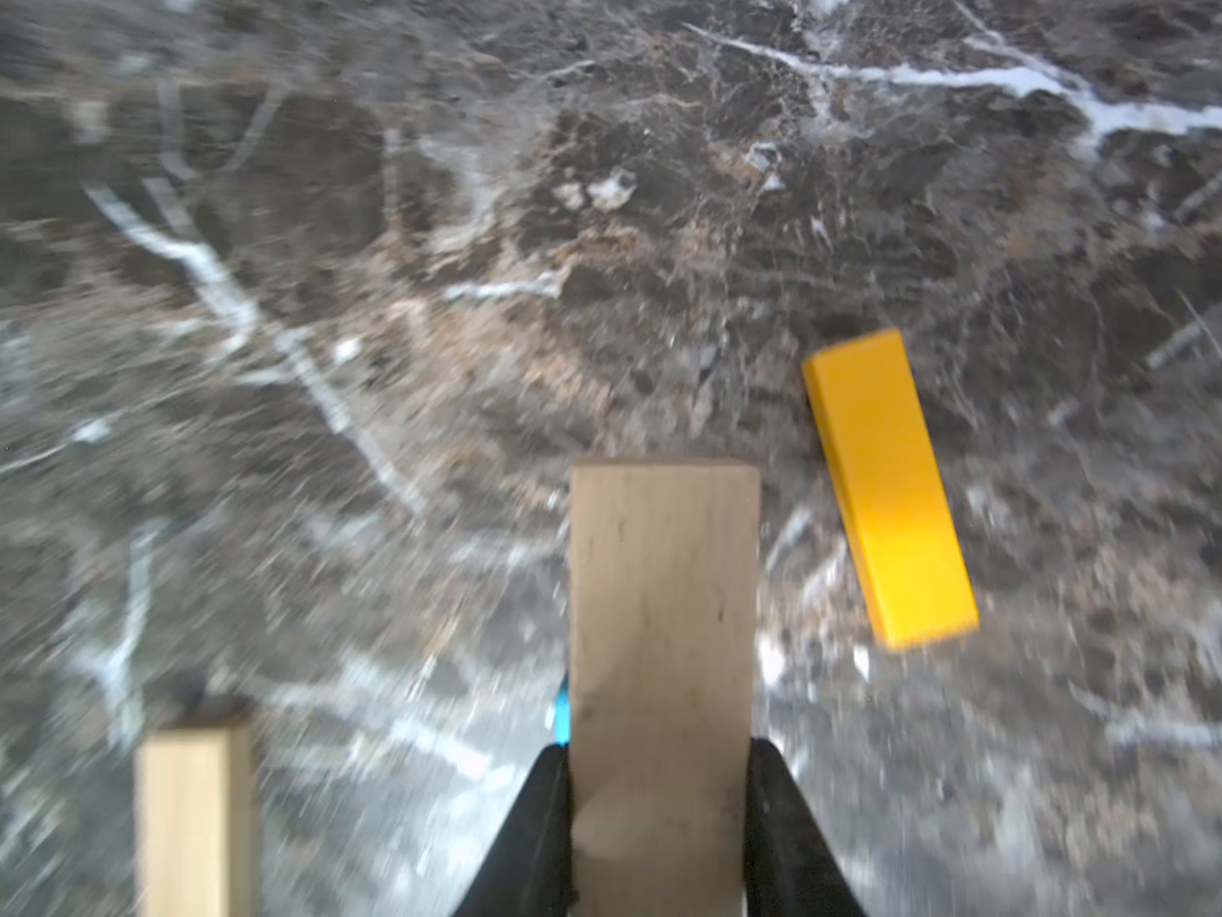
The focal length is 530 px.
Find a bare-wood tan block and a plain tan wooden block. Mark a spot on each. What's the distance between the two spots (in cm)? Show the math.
Bare-wood tan block: pixel (660, 519), depth ≈ 7.9 cm
Plain tan wooden block: pixel (194, 768), depth ≈ 17.7 cm
Gap in the image plane ≈ 17.7 cm
Depth gap = 17.7 - 7.9 = 9.8 cm
Straight-line distance = √(gap in the image plane² + depth gap²) = √(17.7² + 9.8²) = 20.2 cm
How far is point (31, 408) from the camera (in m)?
0.197
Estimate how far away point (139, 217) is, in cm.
19.7
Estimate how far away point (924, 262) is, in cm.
18.6
